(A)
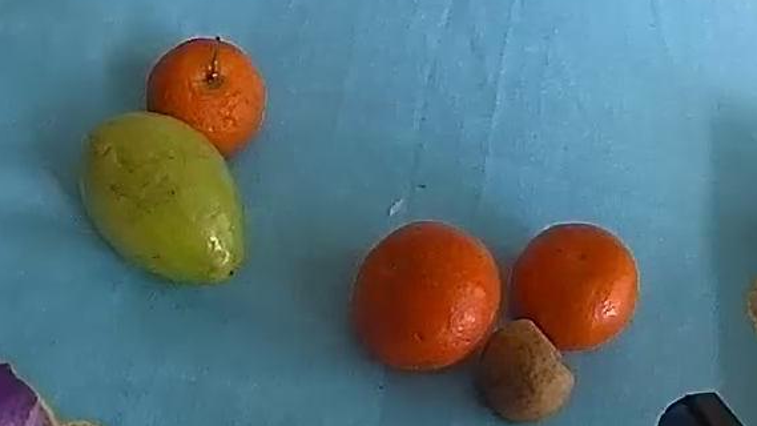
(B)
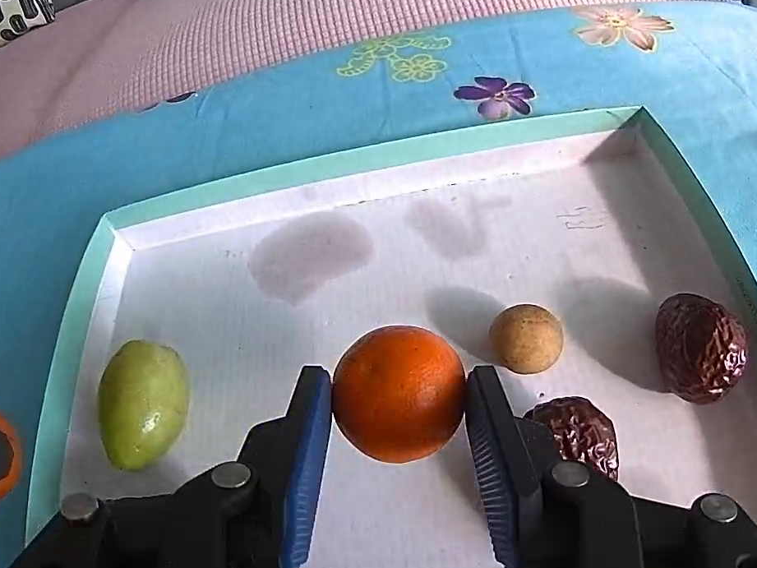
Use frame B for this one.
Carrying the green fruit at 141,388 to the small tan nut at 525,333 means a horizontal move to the right in the frame.
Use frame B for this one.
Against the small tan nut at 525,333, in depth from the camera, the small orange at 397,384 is closer.
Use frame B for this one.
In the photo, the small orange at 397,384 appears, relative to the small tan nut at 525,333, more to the left.
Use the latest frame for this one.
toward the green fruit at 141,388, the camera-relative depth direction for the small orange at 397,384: farther
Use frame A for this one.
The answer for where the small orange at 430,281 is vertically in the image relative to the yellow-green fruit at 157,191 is down.
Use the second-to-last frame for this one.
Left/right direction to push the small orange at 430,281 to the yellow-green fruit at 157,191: left.
